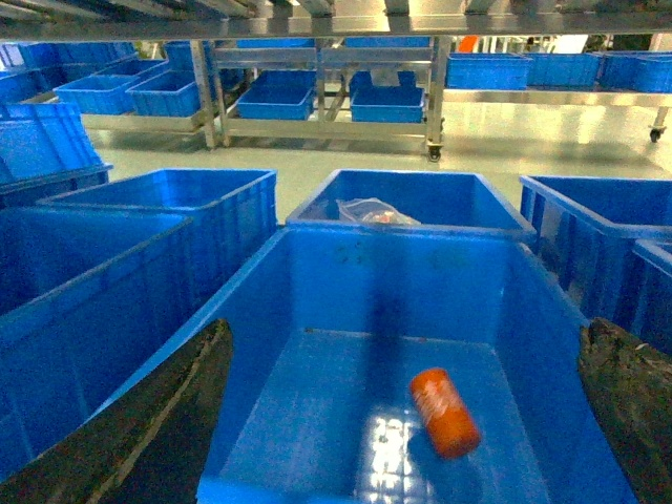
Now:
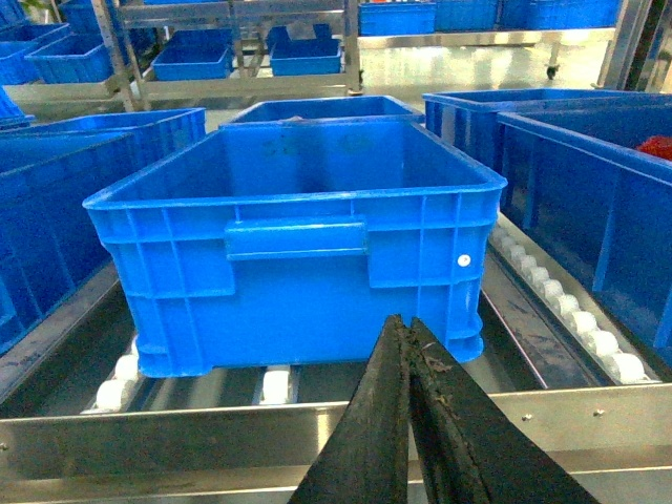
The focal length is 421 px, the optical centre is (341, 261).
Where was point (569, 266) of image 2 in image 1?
out of view
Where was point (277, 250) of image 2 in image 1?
out of view
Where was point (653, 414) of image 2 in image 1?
out of view
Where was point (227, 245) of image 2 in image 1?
out of view
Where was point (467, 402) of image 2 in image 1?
on the gripper
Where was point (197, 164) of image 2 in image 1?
[253, 290]
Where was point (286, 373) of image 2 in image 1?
out of view
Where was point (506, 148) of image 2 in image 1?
[642, 288]
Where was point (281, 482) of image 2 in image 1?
out of view
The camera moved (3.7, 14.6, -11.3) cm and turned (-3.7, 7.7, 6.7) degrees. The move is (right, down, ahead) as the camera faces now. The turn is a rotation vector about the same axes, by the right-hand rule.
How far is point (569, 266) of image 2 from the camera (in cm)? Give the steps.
In image 1: out of view, so can't triangulate
Depth ≈ 54.1 cm
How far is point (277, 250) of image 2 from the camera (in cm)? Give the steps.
In image 1: out of view, so can't triangulate
Depth ≈ 30.8 cm
